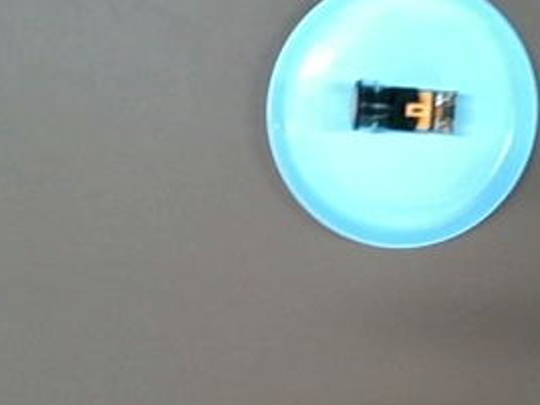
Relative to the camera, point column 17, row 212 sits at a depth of 60.4 cm.
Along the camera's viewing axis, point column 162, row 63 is 57.5 cm out.
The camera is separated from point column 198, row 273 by 59.2 cm.
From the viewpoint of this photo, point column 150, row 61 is 57.6 cm away.
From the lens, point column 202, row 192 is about 58.3 cm away.
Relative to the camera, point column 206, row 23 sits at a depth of 56.7 cm.
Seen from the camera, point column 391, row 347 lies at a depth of 58.0 cm.
